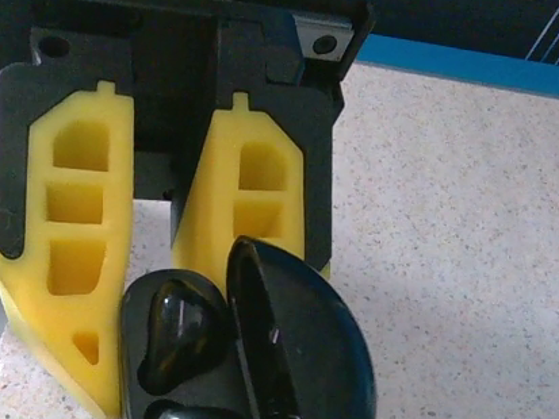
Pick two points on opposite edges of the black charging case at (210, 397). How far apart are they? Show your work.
True span ~ 4.1 cm
Edge pixels: (123, 416), (369, 364)
Span in pixels = sqrt((369 - 123)**2 + (416 - 364)**2) = 251 px
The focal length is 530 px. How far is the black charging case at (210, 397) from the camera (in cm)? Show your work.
Depth = focal length * true span / span in pixels = 530 * 4.1 / 251 = 8.7 cm
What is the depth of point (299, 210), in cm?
11.0
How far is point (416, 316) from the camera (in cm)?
40.2
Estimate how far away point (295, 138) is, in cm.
11.0
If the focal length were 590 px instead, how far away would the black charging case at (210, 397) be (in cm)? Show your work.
Depth = focal length * true span / span in pixels = 590 * 4.1 / 251 = 9.6 cm
